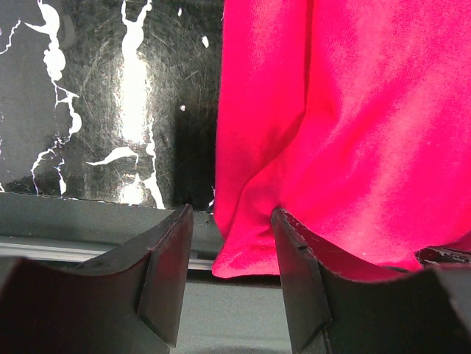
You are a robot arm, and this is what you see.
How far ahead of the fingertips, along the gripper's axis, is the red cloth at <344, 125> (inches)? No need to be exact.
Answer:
It's 1 inch.
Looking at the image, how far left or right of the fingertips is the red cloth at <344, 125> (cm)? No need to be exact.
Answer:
About 5 centimetres right, I think.
